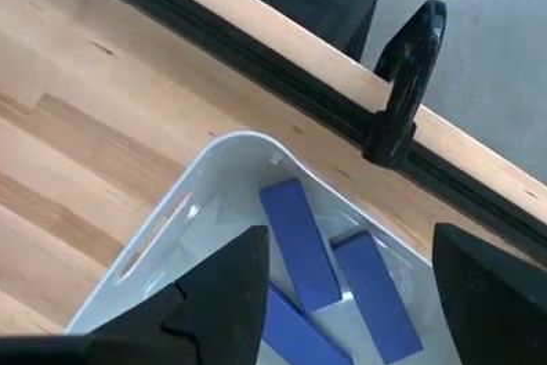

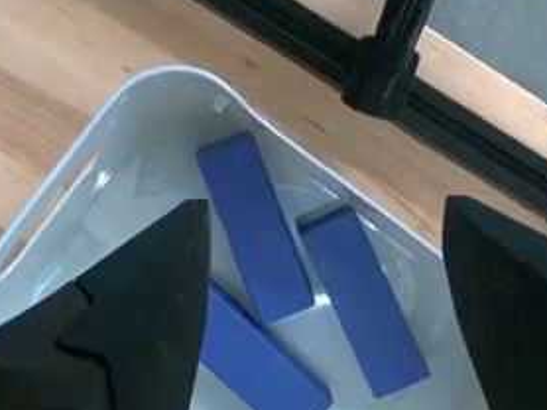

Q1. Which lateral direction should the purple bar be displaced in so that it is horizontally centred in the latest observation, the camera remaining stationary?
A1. left

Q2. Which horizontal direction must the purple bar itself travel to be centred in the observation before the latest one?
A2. left

